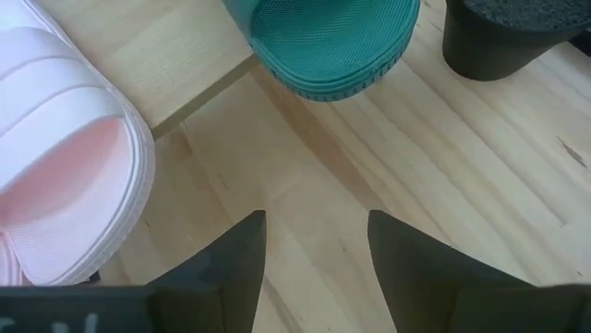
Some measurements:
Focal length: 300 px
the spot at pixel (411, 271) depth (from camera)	77 millimetres.
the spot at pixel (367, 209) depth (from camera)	298 millimetres.
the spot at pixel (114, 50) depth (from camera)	221 millimetres.
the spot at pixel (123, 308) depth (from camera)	35 millimetres.
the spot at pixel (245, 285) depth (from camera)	74 millimetres.
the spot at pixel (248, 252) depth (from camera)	75 millimetres.
